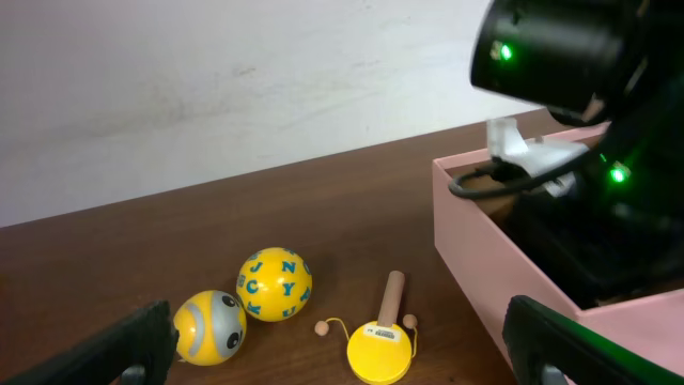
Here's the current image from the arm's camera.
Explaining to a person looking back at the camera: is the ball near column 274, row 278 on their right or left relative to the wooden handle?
Right

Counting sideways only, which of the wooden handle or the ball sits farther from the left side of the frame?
The wooden handle

